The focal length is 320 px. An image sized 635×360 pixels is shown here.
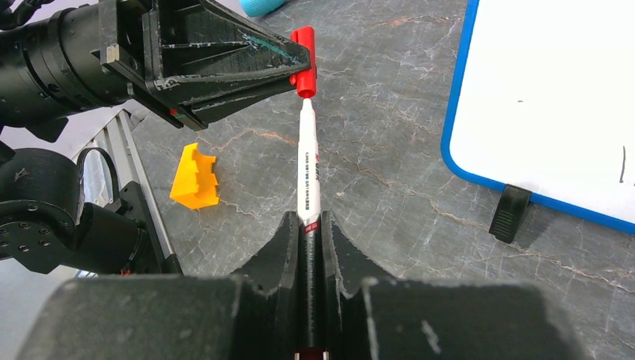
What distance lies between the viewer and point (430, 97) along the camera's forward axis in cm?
27.3

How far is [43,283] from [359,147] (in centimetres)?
44.9

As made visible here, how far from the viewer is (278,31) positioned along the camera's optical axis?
0.44 m

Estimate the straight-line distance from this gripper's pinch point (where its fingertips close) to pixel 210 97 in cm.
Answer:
9.5

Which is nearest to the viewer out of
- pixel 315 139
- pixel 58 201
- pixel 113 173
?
pixel 315 139

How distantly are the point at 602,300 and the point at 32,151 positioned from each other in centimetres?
41.3

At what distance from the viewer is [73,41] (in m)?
0.18

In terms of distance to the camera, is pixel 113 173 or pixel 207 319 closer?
pixel 207 319

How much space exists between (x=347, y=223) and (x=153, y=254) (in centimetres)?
20.9

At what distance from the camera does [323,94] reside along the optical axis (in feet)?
1.11

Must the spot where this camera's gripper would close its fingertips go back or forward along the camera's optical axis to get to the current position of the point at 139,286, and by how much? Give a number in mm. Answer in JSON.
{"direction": "back", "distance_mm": 116}

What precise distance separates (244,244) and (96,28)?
0.19 metres

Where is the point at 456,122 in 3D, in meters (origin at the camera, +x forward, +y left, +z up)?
(0.198, -0.086, 0.036)

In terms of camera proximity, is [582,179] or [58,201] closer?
[582,179]

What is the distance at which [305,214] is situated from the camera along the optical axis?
0.14 m

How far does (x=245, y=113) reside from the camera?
0.39m

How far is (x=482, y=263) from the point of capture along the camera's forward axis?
0.644 feet

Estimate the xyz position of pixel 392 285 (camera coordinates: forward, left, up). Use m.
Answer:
(0.034, -0.008, -0.011)

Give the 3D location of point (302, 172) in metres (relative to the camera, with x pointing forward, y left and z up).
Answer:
(0.151, 0.006, 0.004)

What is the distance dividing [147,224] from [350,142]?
0.24 metres

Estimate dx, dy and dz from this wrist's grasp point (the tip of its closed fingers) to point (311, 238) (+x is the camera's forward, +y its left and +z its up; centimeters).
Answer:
(-3.9, 0.0, -0.3)

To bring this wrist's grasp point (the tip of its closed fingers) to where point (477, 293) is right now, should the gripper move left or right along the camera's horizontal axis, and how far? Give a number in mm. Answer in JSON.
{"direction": "right", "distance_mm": 18}

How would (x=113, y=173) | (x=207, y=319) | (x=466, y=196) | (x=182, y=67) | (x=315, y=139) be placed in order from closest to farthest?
(x=207, y=319) < (x=315, y=139) < (x=182, y=67) < (x=466, y=196) < (x=113, y=173)

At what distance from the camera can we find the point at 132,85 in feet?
0.55

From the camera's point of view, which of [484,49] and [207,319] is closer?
[207,319]

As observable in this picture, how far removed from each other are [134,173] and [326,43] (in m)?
0.31

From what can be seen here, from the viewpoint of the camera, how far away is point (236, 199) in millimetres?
324
